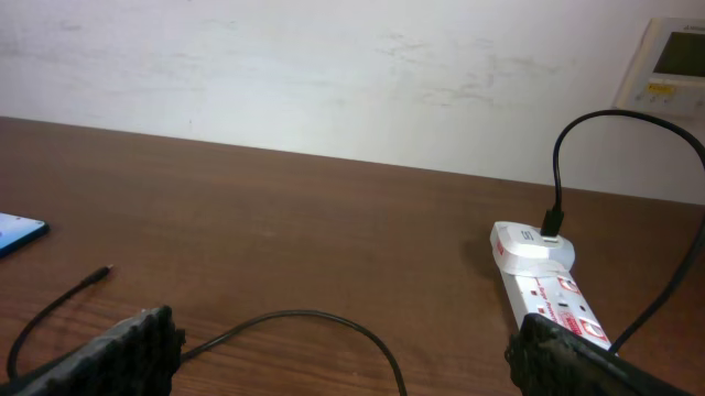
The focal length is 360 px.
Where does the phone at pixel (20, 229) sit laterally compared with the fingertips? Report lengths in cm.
35.2 cm left.
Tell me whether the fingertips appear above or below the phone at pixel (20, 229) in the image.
The fingertips appear below the phone at pixel (20, 229) in the image.
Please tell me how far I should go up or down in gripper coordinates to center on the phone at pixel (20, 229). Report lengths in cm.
Go 11.7 cm down.
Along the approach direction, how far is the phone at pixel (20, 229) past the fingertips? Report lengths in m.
Still 0.254 m.
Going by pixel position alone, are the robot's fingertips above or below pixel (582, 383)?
The robot's fingertips appear above pixel (582, 383) in the 2D image.
